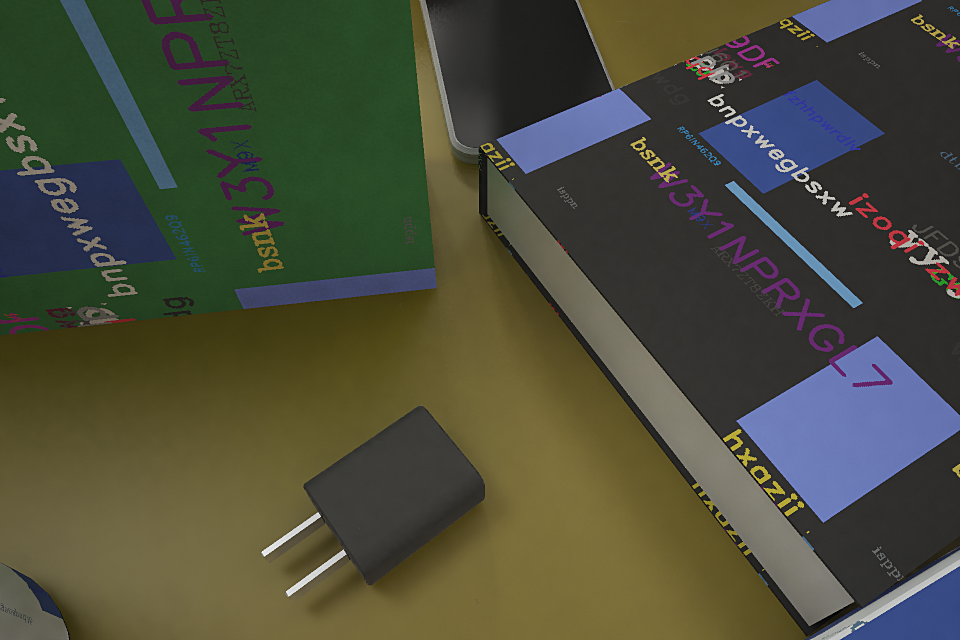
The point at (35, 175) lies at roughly 0.189 m from the camera.
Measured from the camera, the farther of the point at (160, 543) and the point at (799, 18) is the point at (799, 18).
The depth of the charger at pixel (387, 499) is 0.194 m.
